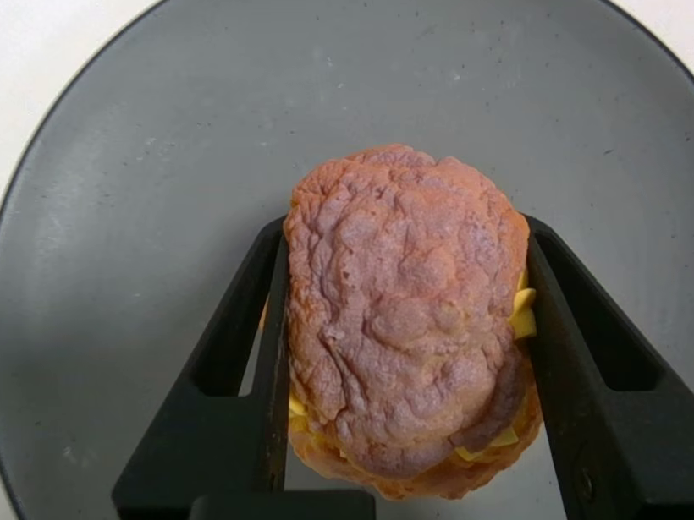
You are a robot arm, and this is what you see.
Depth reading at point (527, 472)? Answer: Its depth is about 15.7 cm.
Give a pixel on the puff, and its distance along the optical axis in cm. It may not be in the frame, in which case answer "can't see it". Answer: (402, 320), 9.2 cm
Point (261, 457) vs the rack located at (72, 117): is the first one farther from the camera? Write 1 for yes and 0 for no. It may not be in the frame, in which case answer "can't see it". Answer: can't see it
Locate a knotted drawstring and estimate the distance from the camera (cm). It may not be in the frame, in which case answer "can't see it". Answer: can't see it
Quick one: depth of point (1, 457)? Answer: The camera is 16.0 cm from point (1, 457).
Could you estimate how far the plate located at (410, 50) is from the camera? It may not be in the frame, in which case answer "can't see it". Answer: The camera is 18.0 cm from the plate located at (410, 50).
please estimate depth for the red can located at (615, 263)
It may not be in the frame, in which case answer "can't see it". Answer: can't see it
